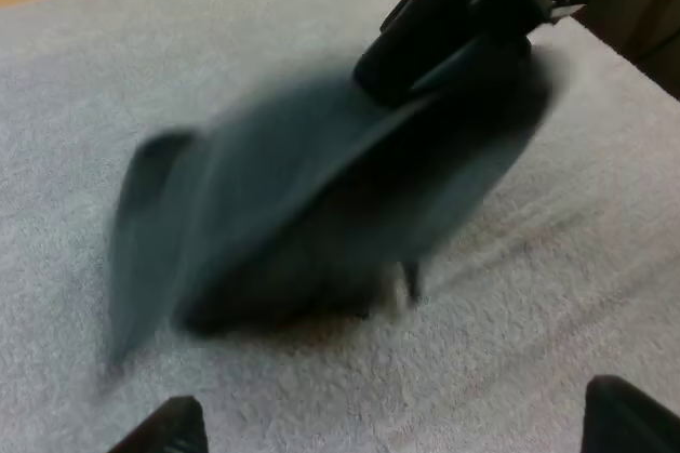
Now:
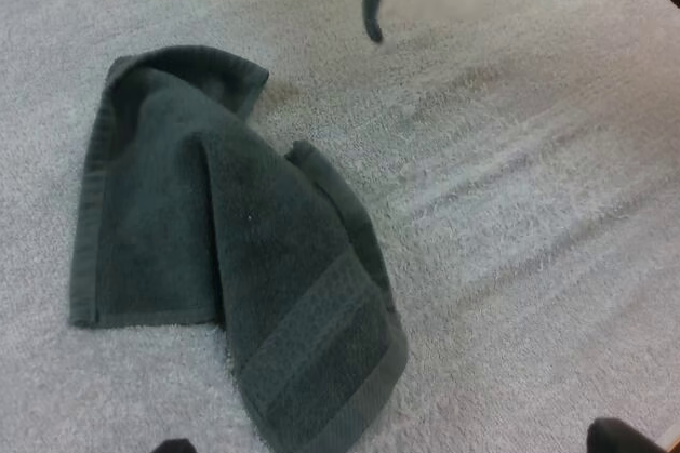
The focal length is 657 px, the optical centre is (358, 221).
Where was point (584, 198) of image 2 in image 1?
[584, 282]
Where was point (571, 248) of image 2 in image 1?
[573, 332]
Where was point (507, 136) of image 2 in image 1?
[507, 222]
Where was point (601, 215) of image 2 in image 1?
[602, 299]
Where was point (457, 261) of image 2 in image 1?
[463, 347]
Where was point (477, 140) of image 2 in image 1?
[478, 226]
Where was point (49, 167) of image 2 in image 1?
[69, 262]
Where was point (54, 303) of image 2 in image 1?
[71, 398]
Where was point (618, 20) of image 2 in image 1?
[610, 107]
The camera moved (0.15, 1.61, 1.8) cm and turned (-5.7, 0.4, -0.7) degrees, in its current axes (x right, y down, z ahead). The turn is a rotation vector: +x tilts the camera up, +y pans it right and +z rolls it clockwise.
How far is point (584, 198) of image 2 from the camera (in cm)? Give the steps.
Match in image 1: (584, 282)
Lens distortion: small
With the camera's turn undone = (584, 282) rotated by (5.7, -0.4, 0.7) degrees = (578, 219)
Parallax in y = 219 - 198 = 21 px
Pixels from centre = 219 - 221 = -2 px
Depth = (focal length · move down - pixels from centre · move ahead) / parallax = (657 · 1.61 - (-2) · 1.8) / 21 = (1057.77 - (-3.6)) / 21 = 1061.37 / 21 = 50.5 cm
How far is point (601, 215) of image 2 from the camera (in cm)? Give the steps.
Match in image 1: (602, 299)
Lens distortion: small
With the camera's turn undone = (602, 299) rotated by (5.7, -0.4, 0.7) degrees = (595, 236)
Parallax in y = 236 - 215 = 21 px
Pixels from centre = 236 - 221 = 15 px
Depth = (focal length · move down - pixels from centre · move ahead) / parallax = (657 · 1.61 - 15 · 1.8) / 21 = (1057.77 - 27) / 21 = 1030.77 / 21 = 49.1 cm
